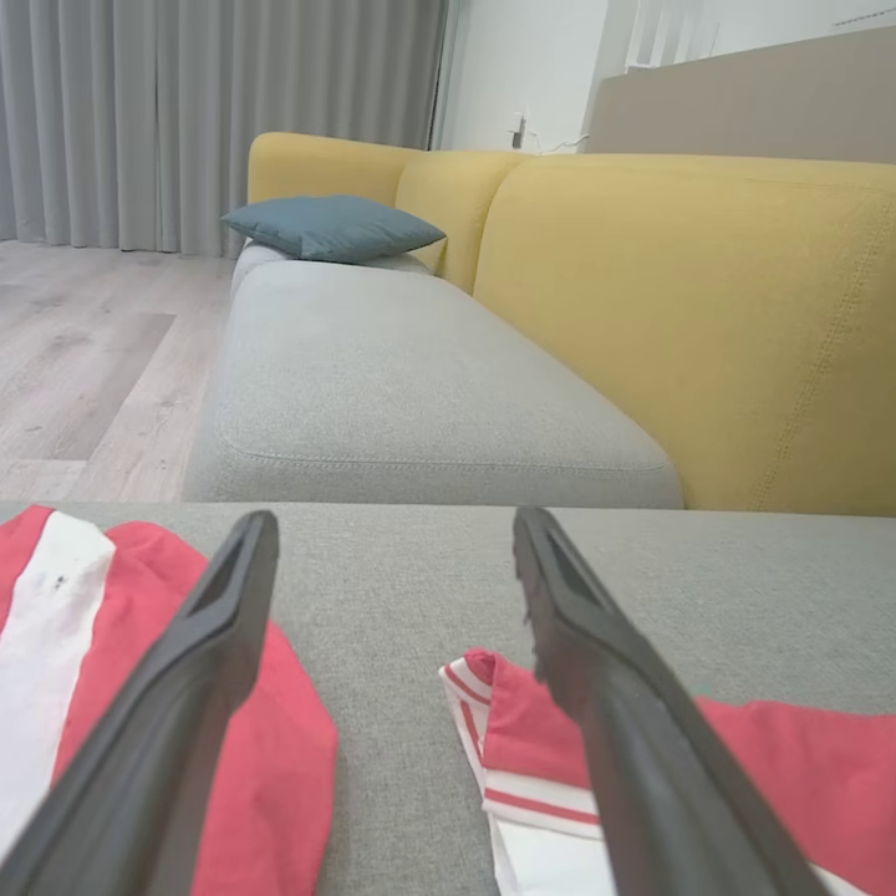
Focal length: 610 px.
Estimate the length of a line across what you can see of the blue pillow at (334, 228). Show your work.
Physical span ≈ 59.0 cm
Edges: (234, 228), (438, 228)
Span in pixels = 438 − 234 = 204 px
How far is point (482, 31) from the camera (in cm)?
258.9
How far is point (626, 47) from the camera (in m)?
1.603
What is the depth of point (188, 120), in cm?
319.5
